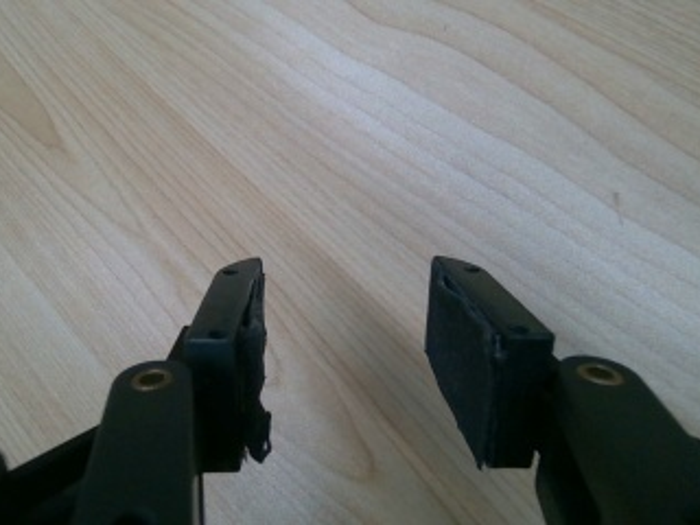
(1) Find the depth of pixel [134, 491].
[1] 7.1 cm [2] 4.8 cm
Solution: 2
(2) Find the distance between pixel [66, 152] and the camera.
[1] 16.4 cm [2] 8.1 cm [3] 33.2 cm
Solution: 1
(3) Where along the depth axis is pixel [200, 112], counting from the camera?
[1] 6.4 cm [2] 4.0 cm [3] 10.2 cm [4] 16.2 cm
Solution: 4
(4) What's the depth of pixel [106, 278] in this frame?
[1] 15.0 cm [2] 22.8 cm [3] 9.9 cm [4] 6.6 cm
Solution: 1
